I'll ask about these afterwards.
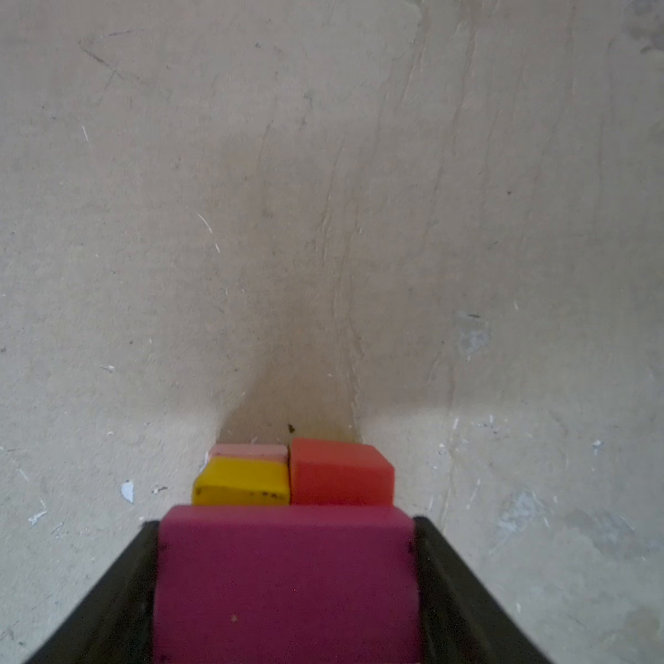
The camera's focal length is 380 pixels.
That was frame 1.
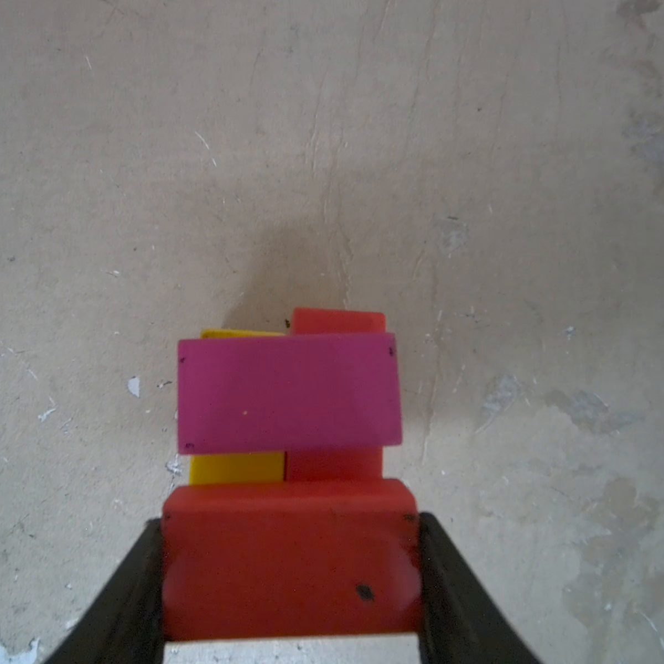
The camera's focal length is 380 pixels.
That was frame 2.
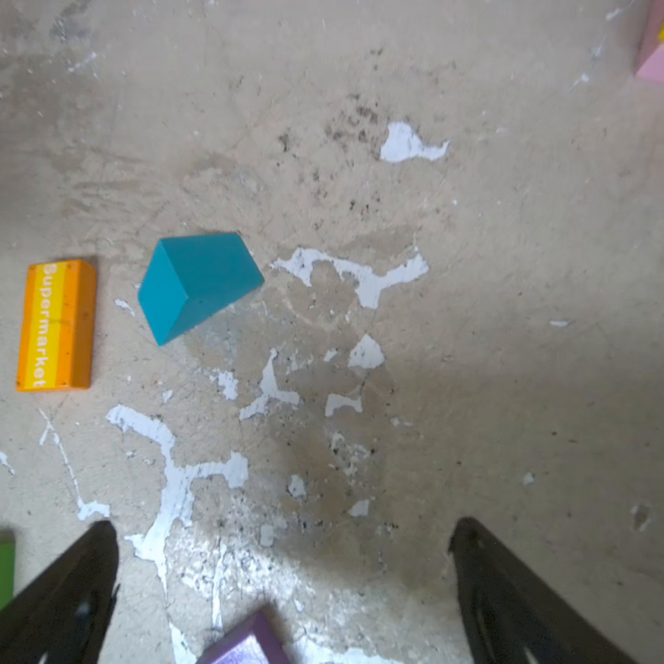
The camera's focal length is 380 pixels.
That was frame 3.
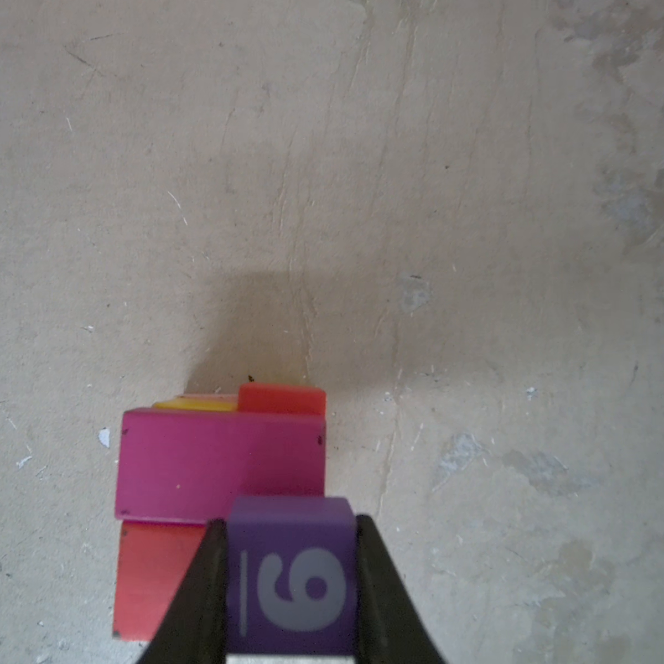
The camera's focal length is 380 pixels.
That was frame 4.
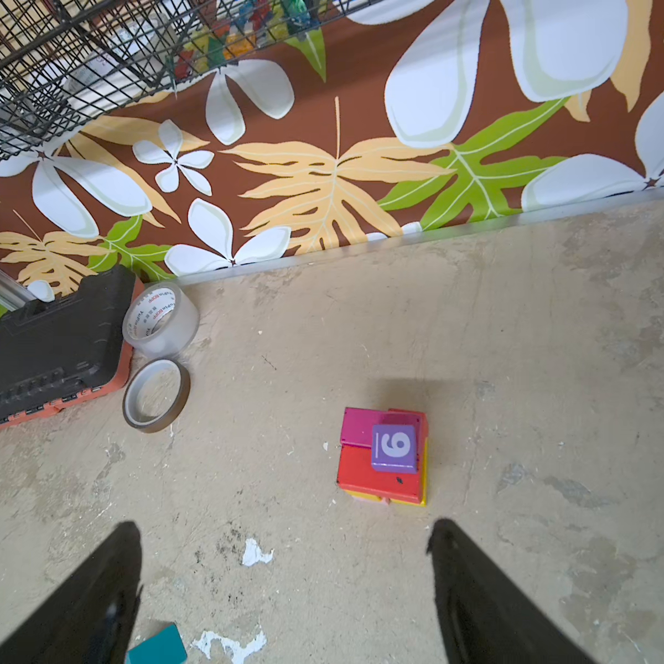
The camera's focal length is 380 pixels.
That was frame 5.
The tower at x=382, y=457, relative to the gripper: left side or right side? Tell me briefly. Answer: From what I can see, right.
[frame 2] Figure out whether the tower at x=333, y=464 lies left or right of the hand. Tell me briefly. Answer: Right, as far as I can tell.
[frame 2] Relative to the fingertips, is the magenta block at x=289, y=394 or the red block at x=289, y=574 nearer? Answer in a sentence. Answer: The red block is nearer.
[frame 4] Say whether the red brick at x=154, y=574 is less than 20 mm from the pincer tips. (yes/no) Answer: No.
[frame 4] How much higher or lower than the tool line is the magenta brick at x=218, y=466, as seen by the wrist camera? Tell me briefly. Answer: Around 6 mm up, I think.
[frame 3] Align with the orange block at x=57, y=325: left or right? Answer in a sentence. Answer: Pretty sure it's left.
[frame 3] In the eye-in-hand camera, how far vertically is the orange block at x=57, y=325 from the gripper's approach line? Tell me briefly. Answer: Roughly 11 mm up.
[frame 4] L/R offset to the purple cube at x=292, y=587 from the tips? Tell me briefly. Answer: 3 mm right.
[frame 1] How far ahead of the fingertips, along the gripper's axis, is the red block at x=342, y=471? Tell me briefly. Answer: Approx. 17 mm.
